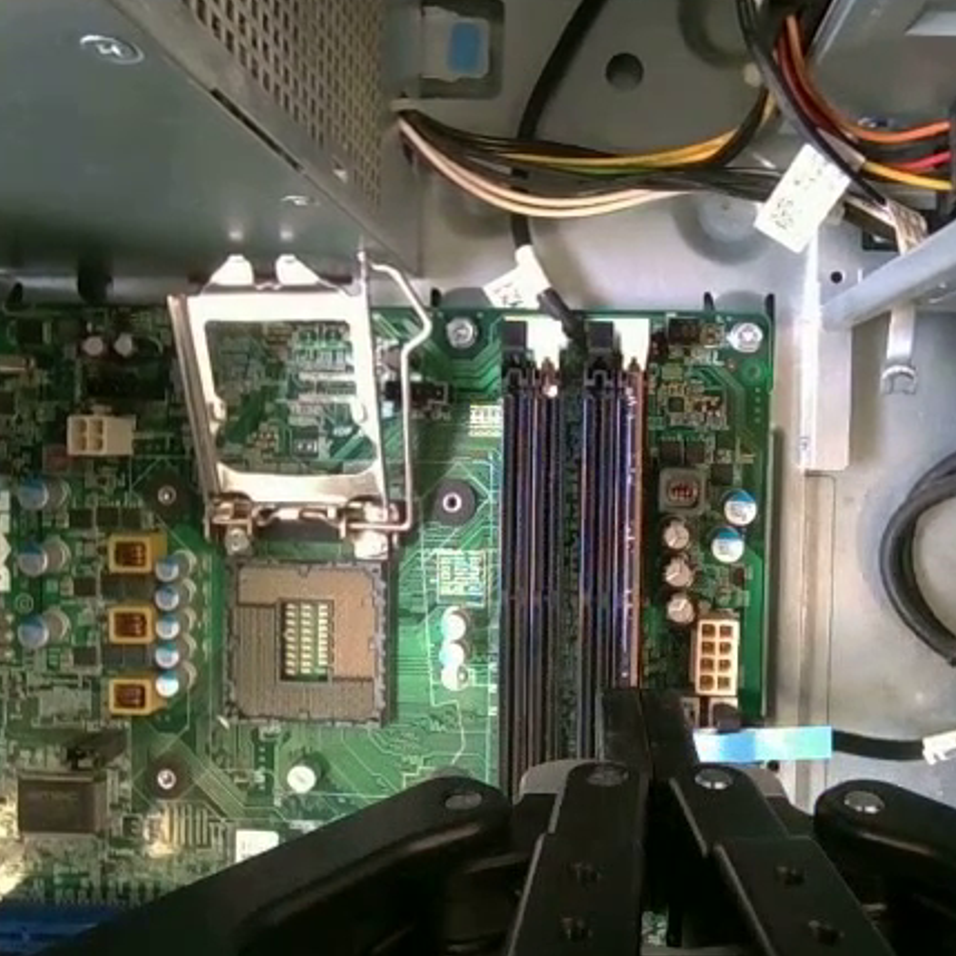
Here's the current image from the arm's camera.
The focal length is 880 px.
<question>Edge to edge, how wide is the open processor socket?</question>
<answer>The physical width of the open processor socket comes out to 4.0 centimeters.</answer>
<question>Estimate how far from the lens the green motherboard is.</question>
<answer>The range from the camera to the green motherboard is 23.2 centimeters.</answer>
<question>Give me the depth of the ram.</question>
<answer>The distance from the camera to the ram comes out to 21.4 centimeters.</answer>
